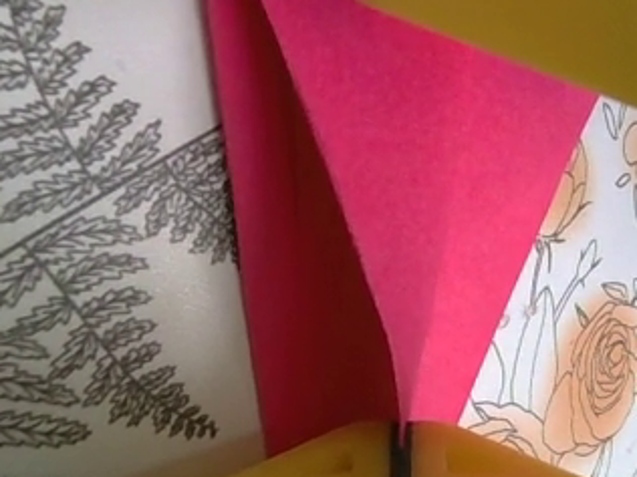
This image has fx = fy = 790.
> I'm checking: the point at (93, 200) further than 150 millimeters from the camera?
Nope
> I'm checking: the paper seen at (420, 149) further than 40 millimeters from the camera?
Yep
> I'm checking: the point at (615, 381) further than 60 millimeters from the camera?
Yep
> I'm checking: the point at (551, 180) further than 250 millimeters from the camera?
Nope
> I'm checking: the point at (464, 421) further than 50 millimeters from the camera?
Yep
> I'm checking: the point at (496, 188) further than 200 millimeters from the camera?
Nope
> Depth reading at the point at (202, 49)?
80 millimeters
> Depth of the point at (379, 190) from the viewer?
90 millimeters
